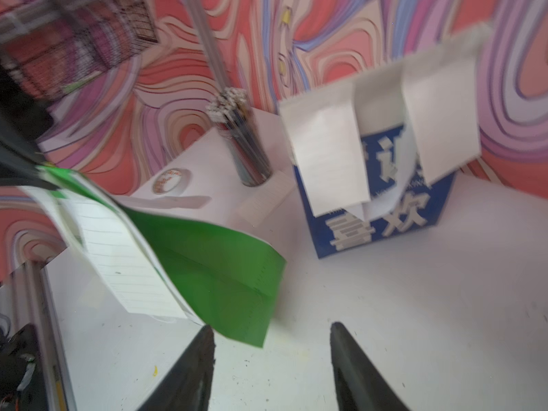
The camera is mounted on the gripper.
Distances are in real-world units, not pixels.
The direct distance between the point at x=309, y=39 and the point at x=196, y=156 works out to 0.42 m.
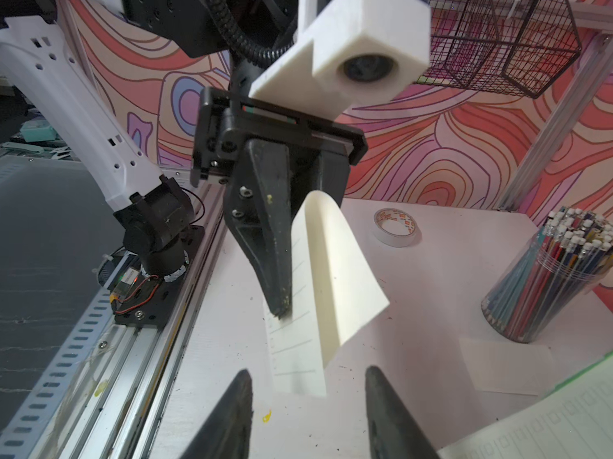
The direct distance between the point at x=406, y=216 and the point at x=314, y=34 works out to 0.54 m.
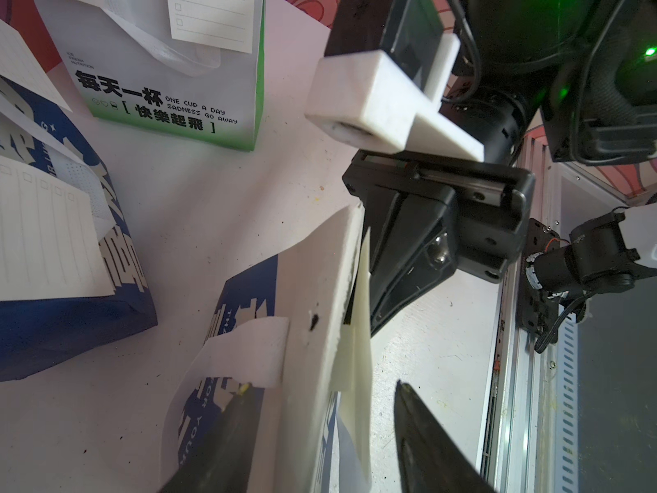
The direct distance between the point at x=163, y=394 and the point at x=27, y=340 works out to 0.14 m.
